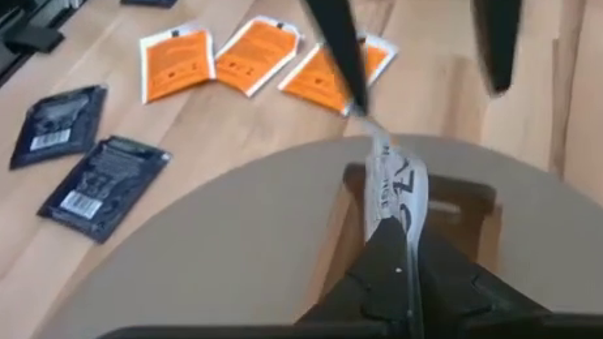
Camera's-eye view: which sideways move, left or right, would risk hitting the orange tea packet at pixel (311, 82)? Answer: Left
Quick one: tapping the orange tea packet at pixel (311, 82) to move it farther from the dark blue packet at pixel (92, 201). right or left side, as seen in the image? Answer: Left
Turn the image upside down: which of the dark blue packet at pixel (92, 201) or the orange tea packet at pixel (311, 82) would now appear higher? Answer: The dark blue packet
